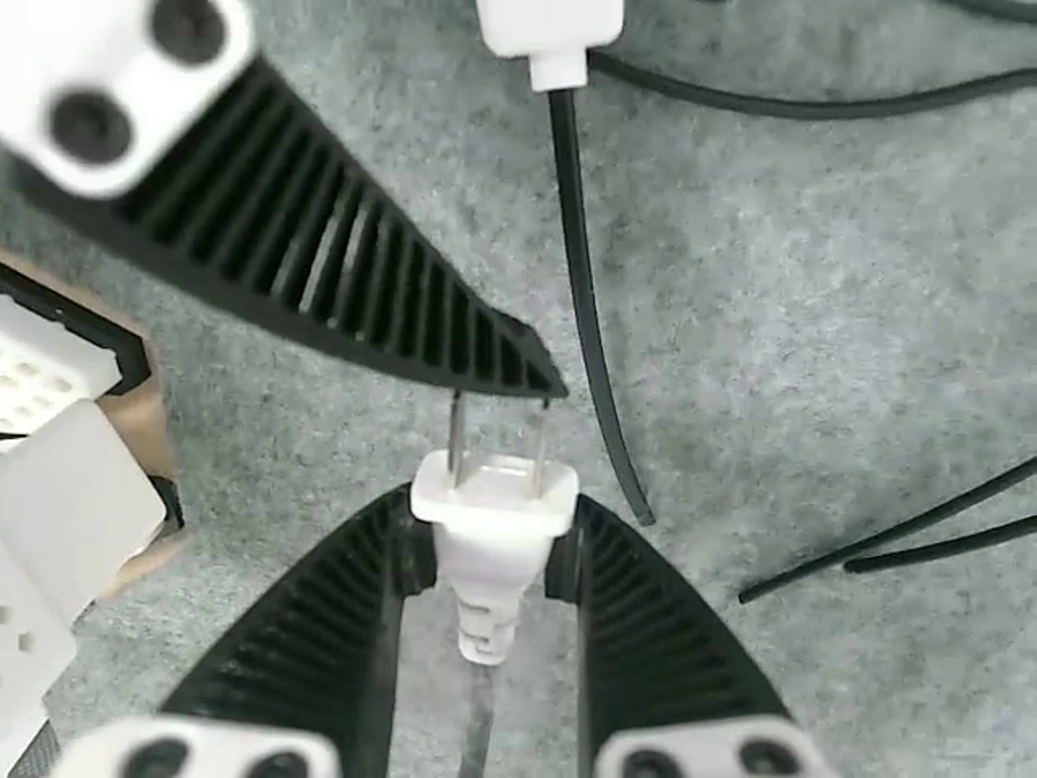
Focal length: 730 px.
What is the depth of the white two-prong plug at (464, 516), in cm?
11.5
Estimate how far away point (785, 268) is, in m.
0.179
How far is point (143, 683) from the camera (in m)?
0.290
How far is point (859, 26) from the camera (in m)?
0.153
